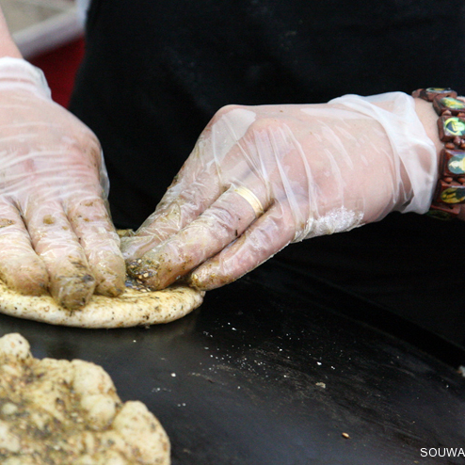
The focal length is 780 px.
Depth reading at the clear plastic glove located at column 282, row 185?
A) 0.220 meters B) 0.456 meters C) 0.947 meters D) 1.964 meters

B

